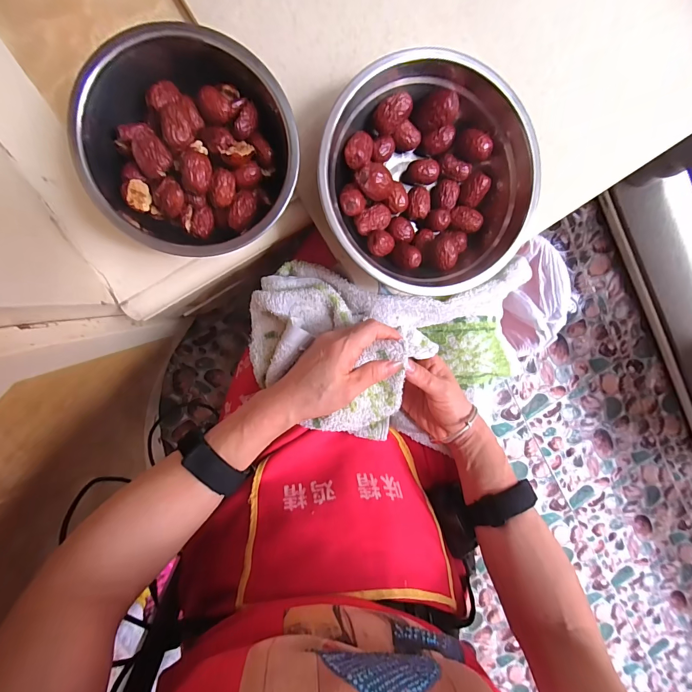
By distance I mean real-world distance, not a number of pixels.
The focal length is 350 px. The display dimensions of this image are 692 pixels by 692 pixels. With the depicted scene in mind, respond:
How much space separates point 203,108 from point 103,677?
40.4cm

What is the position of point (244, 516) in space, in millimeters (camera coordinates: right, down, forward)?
(-94, 157, 326)

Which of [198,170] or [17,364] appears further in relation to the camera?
[198,170]

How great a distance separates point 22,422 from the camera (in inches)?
11.21

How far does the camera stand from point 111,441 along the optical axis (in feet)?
1.589

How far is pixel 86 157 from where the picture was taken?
0.267m

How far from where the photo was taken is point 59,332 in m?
0.272

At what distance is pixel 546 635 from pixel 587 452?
793 millimetres

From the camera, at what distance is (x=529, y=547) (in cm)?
31.7

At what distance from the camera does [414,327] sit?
14.71 inches

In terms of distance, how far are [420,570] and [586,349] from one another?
0.807 m

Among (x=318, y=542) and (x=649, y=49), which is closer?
(x=318, y=542)

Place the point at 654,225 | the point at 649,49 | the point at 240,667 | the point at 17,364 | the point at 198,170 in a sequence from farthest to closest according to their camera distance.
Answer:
the point at 654,225, the point at 649,49, the point at 198,170, the point at 17,364, the point at 240,667

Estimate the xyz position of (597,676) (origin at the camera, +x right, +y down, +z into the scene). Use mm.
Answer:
(180, 235, 252)

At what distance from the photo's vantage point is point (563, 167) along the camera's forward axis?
383mm

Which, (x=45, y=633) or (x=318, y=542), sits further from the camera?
(x=318, y=542)

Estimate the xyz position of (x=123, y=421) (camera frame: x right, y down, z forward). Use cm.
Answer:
(-32.2, 11.0, 51.2)

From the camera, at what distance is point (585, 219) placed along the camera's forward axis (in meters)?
0.831

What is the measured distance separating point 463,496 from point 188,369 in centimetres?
59.9

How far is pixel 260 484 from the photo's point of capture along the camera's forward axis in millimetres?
340

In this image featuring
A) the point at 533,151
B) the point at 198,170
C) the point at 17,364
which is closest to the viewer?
the point at 17,364

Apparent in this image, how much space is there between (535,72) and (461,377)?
325 mm

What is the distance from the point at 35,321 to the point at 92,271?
8.5cm
